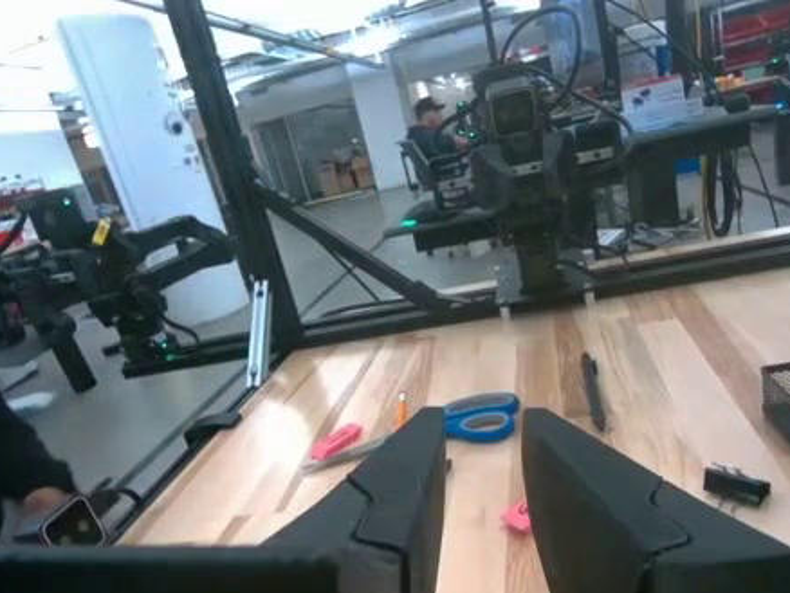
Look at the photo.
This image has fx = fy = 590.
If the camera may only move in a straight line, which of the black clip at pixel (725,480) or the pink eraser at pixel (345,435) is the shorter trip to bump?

the black clip

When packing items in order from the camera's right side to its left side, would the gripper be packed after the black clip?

yes

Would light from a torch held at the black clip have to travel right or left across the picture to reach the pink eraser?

left

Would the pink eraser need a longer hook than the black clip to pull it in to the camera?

yes

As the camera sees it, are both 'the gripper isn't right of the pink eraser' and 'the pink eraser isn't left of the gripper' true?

no

